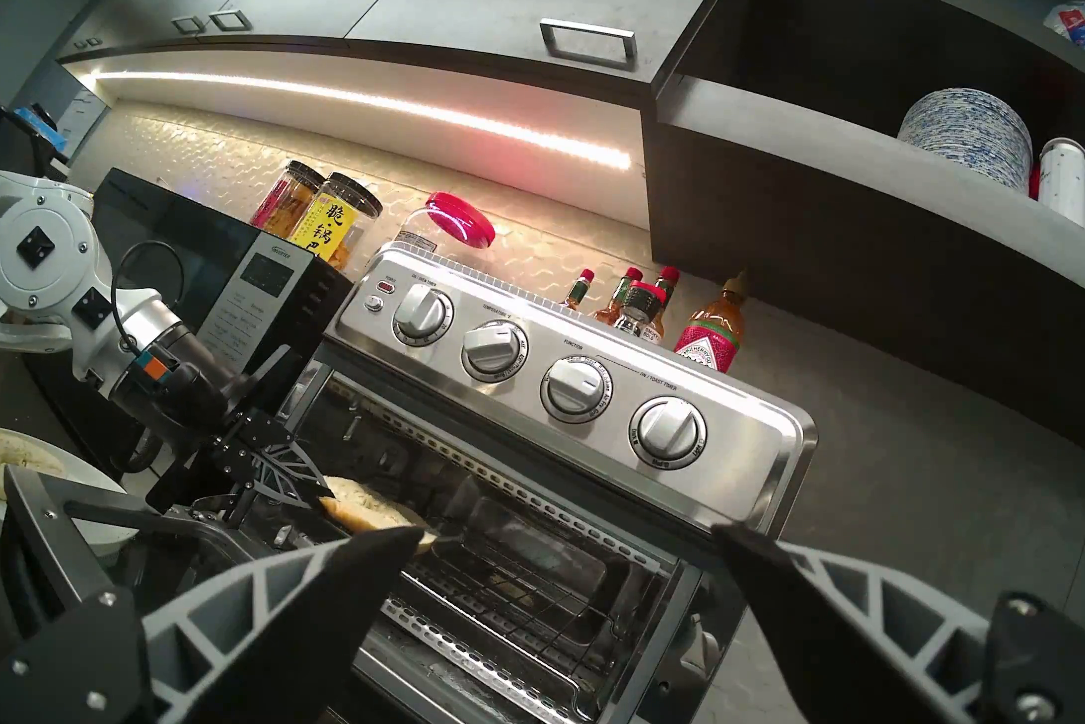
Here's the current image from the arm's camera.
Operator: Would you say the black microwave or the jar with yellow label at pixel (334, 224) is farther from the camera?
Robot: The jar with yellow label.
